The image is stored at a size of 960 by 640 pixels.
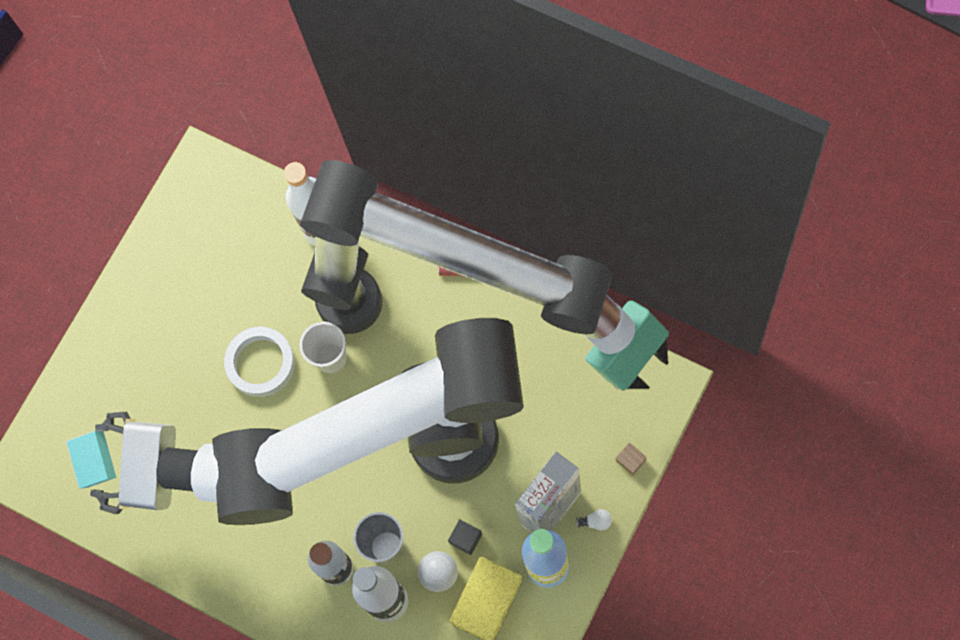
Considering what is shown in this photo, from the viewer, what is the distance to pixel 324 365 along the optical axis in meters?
2.404

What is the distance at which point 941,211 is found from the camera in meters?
3.381

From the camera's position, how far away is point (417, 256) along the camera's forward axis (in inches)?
82.26

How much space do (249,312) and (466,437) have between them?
491mm

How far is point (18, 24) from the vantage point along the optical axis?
3.671m

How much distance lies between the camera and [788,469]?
10.670 ft

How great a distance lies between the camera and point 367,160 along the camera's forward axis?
3.403 meters

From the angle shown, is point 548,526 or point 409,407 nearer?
point 409,407

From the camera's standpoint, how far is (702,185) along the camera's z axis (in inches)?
103.66

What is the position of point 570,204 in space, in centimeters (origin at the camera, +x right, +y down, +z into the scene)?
(16.6, -21.1, 303.1)

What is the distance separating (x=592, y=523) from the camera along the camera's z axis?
2.361m

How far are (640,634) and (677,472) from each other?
325 millimetres

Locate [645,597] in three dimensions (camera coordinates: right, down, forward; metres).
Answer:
(0.320, 0.536, 3.202)

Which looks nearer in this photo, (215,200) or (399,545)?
(399,545)

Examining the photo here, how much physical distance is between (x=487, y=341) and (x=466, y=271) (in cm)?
10.8

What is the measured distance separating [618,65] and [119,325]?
85.1 centimetres

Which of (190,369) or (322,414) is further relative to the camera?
(190,369)
